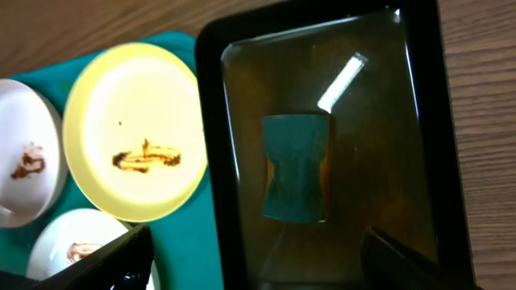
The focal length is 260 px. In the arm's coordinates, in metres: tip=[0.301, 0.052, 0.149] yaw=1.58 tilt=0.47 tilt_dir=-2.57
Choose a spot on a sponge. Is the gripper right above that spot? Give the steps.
Sponge: pixel (296, 167)
Spot straight below the gripper: (296, 181)
Error right in the picture: about 0.000 m
Error up in the picture: about 0.011 m
Picture right, in the arm's axes = (cos(yaw), sin(yaw)) = (cos(1.58), sin(1.58)) = (-0.009, 1.000)
Picture up, in the arm's axes = (-sin(yaw), cos(yaw)) = (-1.000, -0.009)
Move = error right * picture right + error up * picture up = 0.000 * (-0.009, 1.000) + 0.011 * (-1.000, -0.009) = (-0.011, 0.000) m
Target = tip + move = (0.301, 0.052) + (-0.011, 0.000) = (0.290, 0.052) m
Distance to move = sqrt((-0.011)^2 + 0.000^2) = 0.011 m
Lined up (within 0.02 m)? 0.011 < 0.02, so yes
